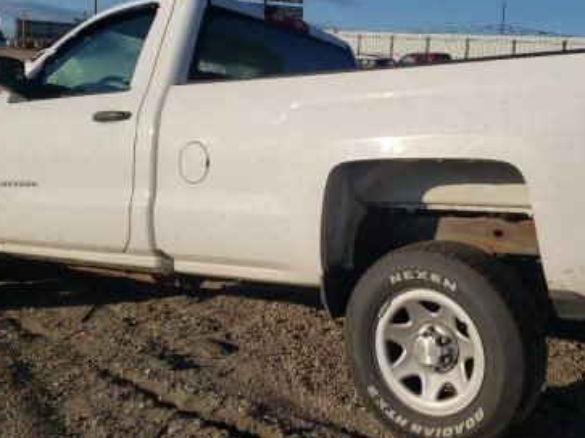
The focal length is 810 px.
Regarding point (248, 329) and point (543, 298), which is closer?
point (543, 298)

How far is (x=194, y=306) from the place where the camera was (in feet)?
17.6

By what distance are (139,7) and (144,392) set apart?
6.90 feet

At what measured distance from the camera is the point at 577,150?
2792 millimetres

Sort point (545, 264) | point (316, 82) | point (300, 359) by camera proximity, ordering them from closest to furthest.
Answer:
point (545, 264) < point (316, 82) < point (300, 359)

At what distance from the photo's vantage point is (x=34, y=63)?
5123 millimetres

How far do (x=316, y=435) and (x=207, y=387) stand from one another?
775 mm

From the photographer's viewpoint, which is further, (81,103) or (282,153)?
(81,103)

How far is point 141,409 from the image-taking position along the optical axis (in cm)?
368

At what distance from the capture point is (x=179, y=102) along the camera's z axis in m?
4.04

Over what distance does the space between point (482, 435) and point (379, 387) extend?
1.56 feet

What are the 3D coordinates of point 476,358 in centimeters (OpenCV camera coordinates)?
(69, 53, 304)

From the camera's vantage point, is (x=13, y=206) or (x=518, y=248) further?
(x=13, y=206)

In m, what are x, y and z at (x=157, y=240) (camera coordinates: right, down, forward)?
(-0.67, 0.11, 4.12)

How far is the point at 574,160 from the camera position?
2.80 meters

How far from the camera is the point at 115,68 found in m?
4.69

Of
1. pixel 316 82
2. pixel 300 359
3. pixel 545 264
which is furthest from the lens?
pixel 300 359

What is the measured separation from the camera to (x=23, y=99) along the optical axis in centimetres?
490

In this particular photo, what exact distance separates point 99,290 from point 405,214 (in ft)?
9.24

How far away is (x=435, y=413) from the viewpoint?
10.4ft

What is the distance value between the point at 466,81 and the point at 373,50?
4811 centimetres

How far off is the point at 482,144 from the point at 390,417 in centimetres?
116

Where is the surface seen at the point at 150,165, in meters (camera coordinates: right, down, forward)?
(-0.70, -0.27, 4.09)
